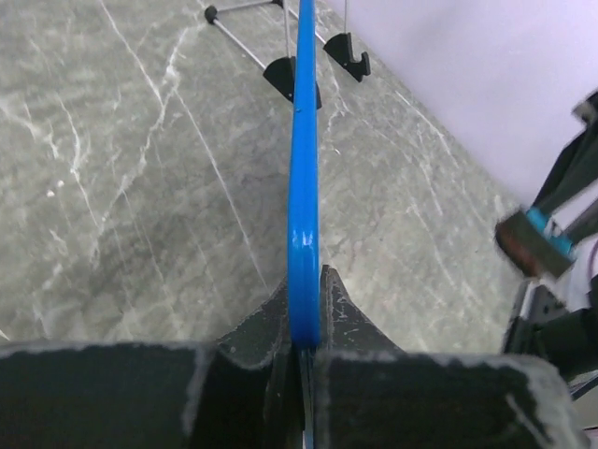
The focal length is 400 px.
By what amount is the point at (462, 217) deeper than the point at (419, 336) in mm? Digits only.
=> 146
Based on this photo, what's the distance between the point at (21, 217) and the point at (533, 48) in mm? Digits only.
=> 631
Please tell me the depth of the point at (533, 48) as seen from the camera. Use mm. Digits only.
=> 546
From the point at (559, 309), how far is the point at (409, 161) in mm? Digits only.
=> 273
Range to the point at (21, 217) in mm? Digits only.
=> 266
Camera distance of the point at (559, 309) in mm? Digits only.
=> 490
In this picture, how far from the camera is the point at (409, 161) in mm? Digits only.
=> 524
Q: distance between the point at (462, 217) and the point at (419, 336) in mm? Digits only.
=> 212
